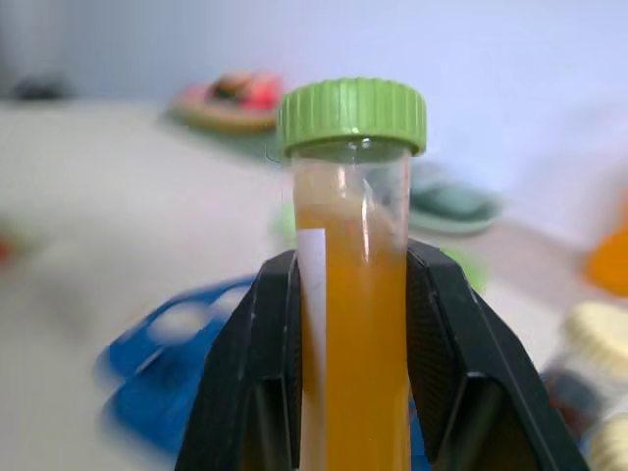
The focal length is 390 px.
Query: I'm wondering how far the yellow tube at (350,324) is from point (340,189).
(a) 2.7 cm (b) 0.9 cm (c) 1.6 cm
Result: a
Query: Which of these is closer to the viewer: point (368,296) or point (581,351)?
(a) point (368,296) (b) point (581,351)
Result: a
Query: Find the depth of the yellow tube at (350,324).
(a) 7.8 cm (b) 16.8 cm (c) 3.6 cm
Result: a
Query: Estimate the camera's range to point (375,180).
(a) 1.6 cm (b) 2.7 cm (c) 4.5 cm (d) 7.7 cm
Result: d
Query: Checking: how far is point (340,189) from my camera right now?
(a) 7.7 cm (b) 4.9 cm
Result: a
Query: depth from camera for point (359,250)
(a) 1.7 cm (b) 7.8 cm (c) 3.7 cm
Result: b
